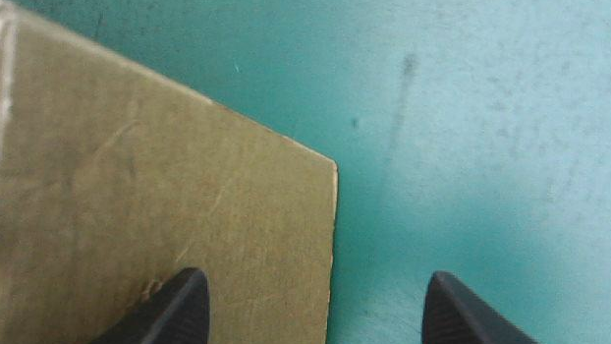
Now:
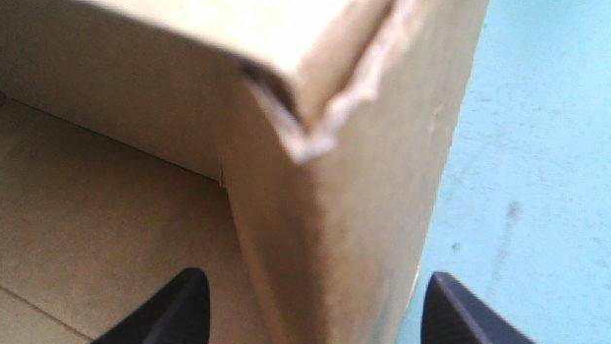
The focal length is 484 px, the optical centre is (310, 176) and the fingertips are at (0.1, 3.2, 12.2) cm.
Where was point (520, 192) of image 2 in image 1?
[416, 40]
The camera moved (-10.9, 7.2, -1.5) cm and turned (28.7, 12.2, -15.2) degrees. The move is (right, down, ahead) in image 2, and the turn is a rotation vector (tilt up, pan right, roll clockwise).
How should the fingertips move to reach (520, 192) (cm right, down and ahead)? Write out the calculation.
In image 1: (416, 40)
Lens distortion: small
Corrected for the turn = (416, 40) rotated by (-28.7, -12.2, 15.2) degrees = (309, 304)
Disparity in x = 309 - 520 = -211 px
Pixels from centre = 309 - 310 = -1 px
Depth = (focal length * move right - pixels from centre * move ahead) / disparity = (484 * (-10.9) - (-1) * (-1.5)) / (-211) = (-5275.6 - 1.5) / (-211) = -5277.1 / (-211) = 25.0 cm
Right of the camera = (x - centre x) * depth / focal length = (520 - 310) * 25.0 / 484 = 10.8 cm
Down from the camera = (y - centre y) * depth / focal length = (192 - 176) * 25.0 / 484 = 0.8 cm
From the fingertips = (right, down, depth) - fingertips = (10.8, 0.8, 25.0) - (0.1, 3.2, 12.2) = (10.7, -2.4, 12.8) cm
Would closing now pinch that exact spot? no
